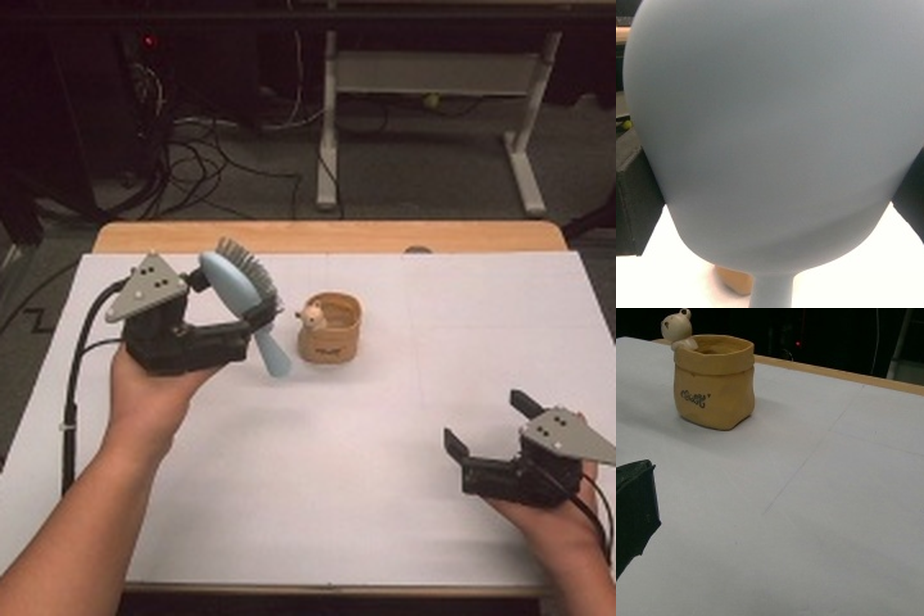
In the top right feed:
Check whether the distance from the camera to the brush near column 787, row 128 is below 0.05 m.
no

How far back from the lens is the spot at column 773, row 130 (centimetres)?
6.1 cm

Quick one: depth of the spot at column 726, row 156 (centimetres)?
6.5 cm

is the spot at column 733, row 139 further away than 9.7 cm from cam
no

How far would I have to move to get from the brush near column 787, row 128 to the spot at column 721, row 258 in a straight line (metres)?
0.052 m

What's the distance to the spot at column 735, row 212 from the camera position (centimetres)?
7.5 cm

